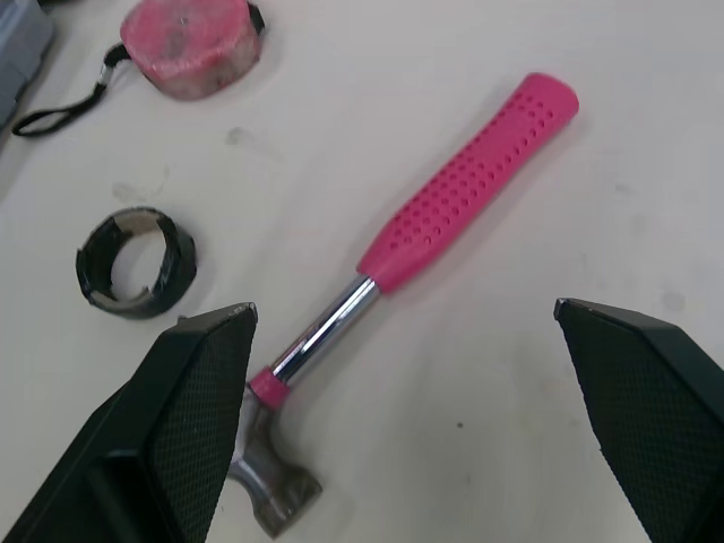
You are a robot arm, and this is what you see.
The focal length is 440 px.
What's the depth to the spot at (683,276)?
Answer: 147mm.
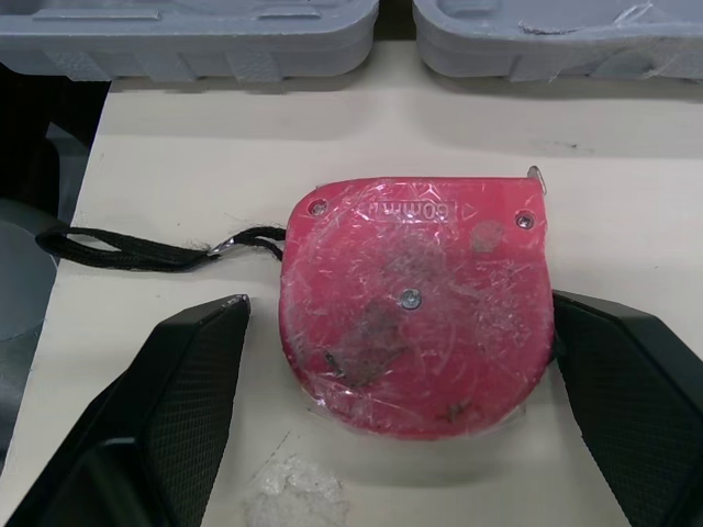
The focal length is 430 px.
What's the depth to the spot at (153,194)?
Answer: 118mm.
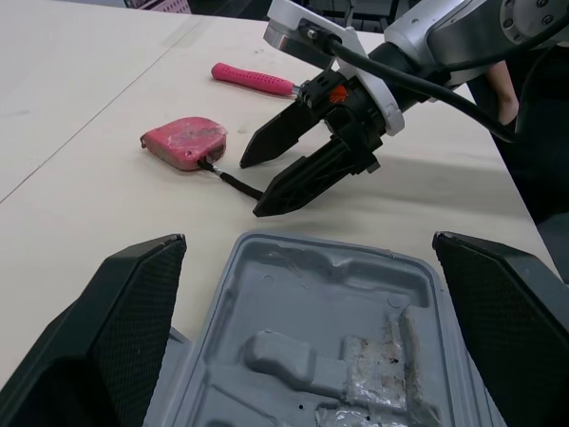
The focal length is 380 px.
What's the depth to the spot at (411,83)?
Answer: 194mm.
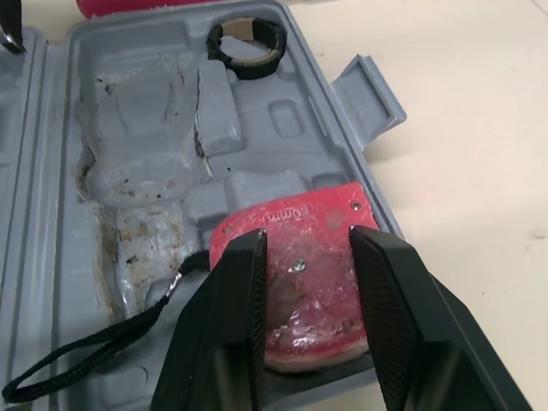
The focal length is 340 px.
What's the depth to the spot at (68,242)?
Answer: 123mm.
